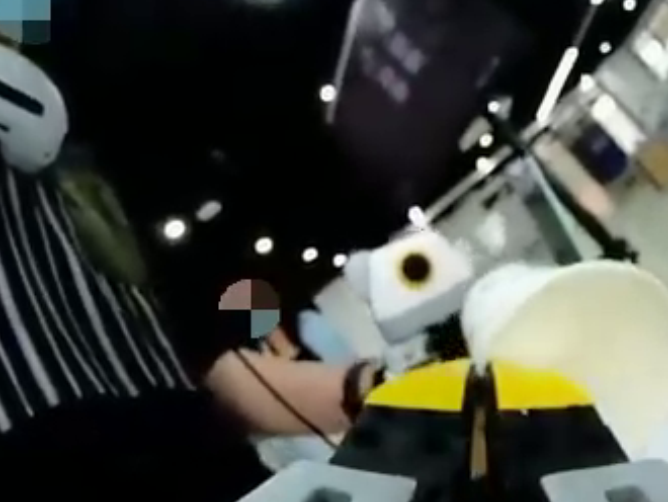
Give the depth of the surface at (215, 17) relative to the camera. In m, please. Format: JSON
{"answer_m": 2.097}
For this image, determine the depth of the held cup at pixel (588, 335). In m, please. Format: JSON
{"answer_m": 0.110}
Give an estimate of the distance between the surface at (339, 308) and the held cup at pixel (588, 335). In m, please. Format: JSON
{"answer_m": 6.435}
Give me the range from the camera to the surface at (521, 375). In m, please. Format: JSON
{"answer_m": 0.102}
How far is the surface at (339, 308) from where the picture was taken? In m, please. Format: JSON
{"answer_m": 6.490}
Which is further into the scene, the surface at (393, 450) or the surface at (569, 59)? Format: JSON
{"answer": "surface at (569, 59)"}
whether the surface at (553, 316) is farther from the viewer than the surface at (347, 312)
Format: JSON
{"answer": false}
